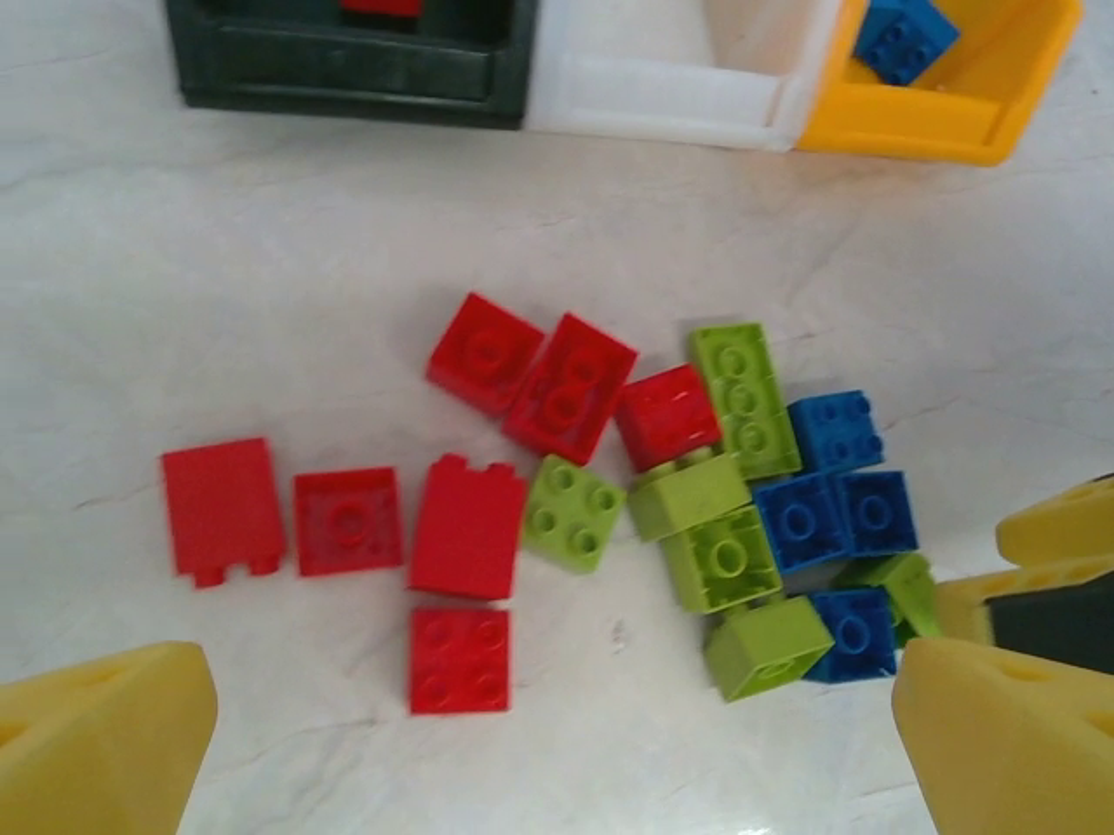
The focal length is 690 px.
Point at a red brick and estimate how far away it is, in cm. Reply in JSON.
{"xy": [462, 660], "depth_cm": 21.3}
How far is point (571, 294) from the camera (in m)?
0.28
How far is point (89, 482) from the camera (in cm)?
21.5
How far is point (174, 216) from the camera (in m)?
0.24
